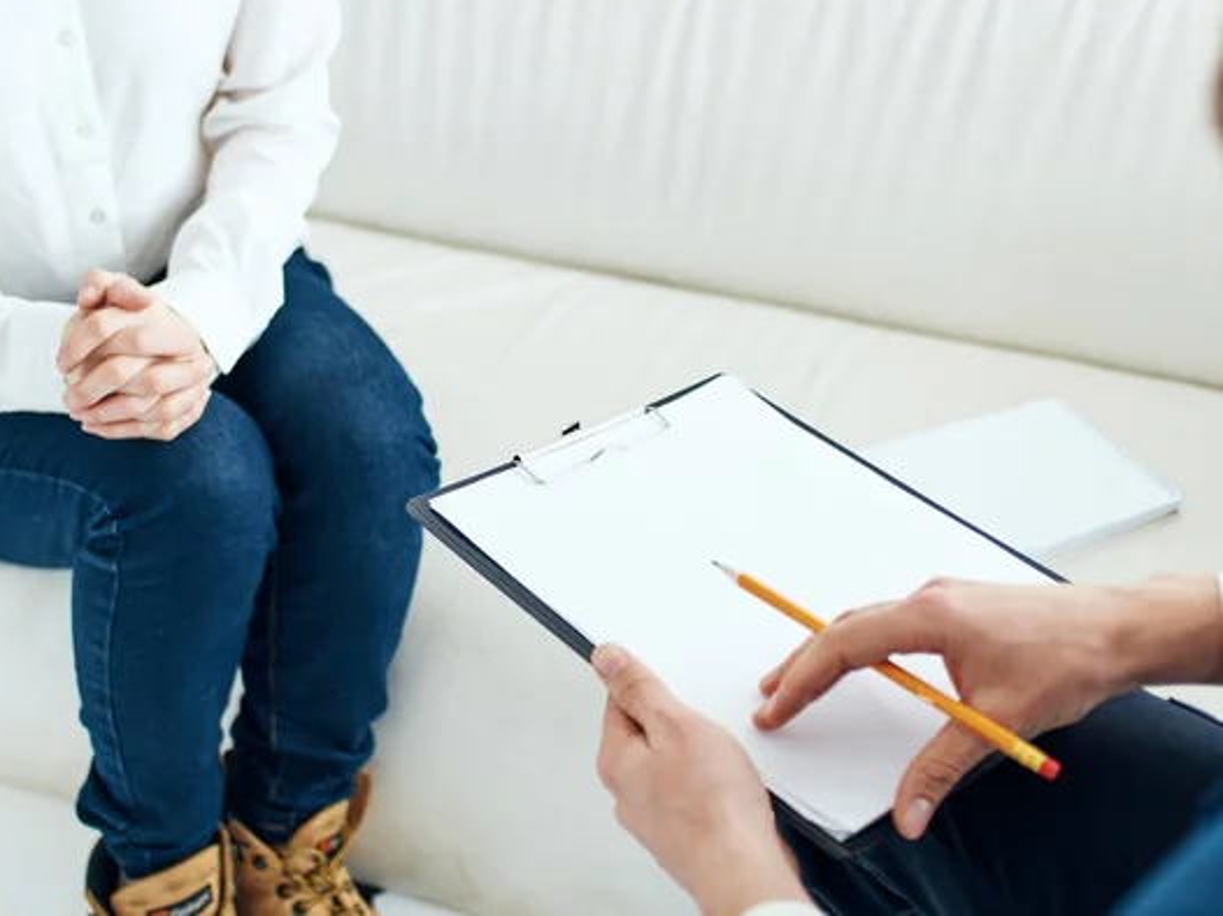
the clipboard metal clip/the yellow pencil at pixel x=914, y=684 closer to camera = The yellow pencil
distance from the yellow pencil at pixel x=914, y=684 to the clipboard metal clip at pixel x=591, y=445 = 0.24 metres
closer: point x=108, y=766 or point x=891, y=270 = Point x=108, y=766
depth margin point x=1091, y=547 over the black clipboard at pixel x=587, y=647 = 0.31 metres
